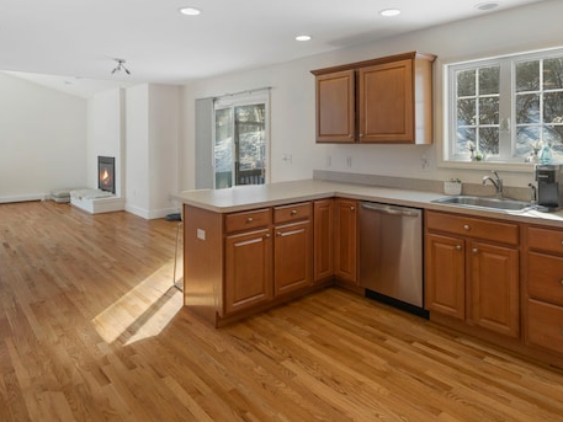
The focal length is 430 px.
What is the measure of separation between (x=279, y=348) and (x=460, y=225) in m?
1.48

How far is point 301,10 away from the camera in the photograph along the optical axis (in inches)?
128

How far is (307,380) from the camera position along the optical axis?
2.48 m

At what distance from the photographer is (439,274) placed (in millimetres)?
3078

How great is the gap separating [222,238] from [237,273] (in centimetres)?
31

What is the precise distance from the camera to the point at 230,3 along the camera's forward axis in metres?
3.10

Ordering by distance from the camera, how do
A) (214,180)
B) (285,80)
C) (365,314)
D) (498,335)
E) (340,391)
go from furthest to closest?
(214,180), (285,80), (365,314), (498,335), (340,391)

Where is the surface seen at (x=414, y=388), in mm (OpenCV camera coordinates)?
(741, 983, 2389)

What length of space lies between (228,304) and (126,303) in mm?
1044

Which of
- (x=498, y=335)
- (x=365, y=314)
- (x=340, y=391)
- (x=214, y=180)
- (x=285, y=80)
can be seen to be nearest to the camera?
(x=340, y=391)

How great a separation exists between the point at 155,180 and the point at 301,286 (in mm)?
4528

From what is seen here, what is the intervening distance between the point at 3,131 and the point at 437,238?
944 cm

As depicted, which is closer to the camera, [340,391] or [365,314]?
[340,391]

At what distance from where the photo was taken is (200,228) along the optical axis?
3300 mm

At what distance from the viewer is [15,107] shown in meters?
9.19

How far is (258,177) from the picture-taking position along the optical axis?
6047mm

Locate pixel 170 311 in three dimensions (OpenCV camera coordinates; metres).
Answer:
(-0.88, 0.80, 3.46)

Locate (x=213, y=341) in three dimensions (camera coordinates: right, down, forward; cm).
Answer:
(-46, 89, 296)

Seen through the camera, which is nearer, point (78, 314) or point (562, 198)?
point (562, 198)

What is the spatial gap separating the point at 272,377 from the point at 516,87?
279 centimetres

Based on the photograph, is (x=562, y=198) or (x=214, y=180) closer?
(x=562, y=198)

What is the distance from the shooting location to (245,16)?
11.2ft

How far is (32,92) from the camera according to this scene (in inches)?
368
